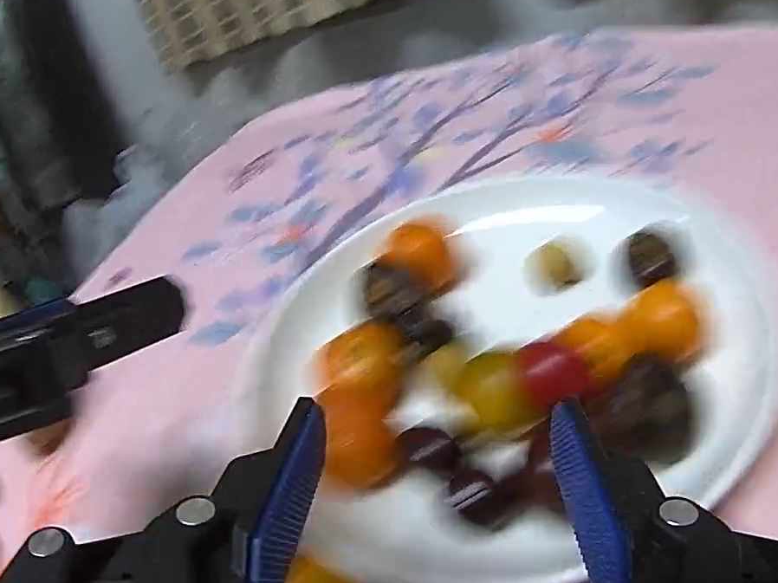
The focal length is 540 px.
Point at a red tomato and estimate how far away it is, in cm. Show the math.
Position in the image: (554, 374)
Edge pixels: (522, 383), (583, 360)
Apparent size = sqrt((583 - 522)**2 + (383 - 360)**2) = 65 px
Physical size ~ 2.3 cm
Depth = focal length * physical size / apparent size = 540 * 2.3 / 65 = 19.1 cm
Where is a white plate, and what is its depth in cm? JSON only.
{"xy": [391, 539], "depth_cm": 19.2}
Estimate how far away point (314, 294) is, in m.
0.309
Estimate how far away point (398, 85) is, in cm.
64.9
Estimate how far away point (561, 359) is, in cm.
18.1
